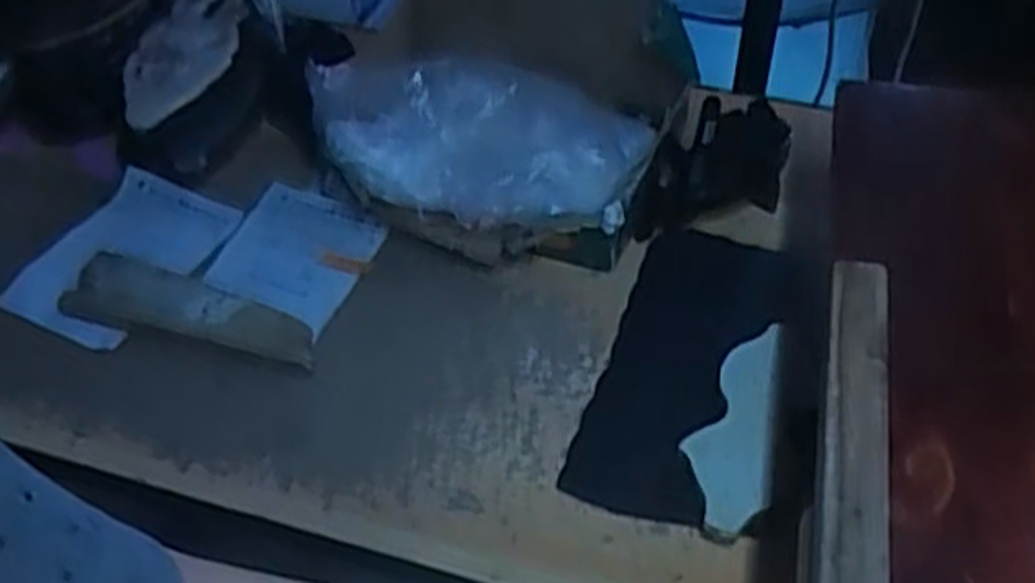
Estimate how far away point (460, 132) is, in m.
0.904
